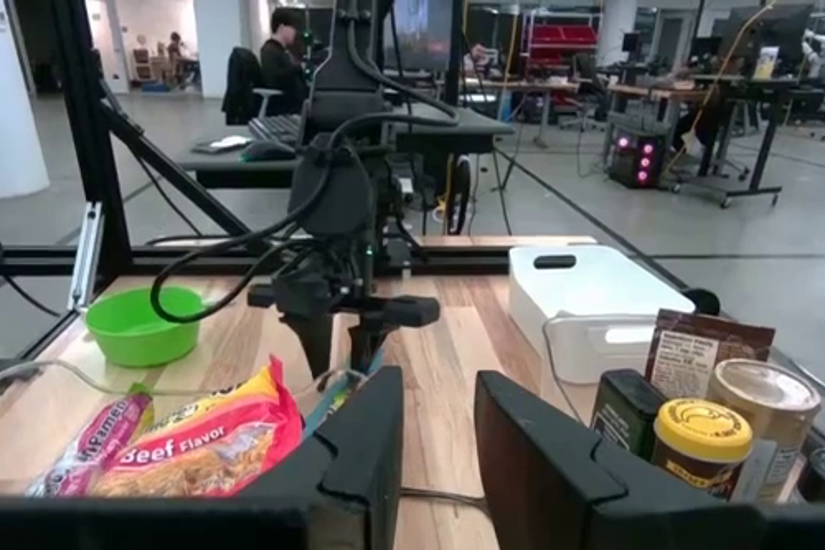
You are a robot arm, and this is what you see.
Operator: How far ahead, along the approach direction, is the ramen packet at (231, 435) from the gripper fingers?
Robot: roughly 14.0 cm
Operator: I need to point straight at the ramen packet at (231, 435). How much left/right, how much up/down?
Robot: 9.4 cm to the left, 10.8 cm down
